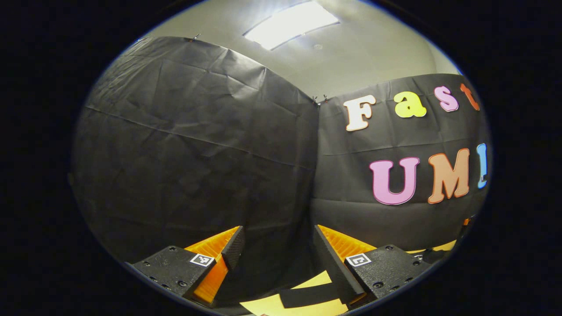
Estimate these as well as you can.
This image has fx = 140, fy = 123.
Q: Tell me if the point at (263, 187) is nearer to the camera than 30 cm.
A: no
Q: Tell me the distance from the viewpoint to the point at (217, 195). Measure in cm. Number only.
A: 50.4
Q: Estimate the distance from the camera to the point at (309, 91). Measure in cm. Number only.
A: 146.5
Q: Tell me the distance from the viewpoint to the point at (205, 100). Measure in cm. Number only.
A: 49.6
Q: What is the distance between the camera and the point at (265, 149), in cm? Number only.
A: 72.1
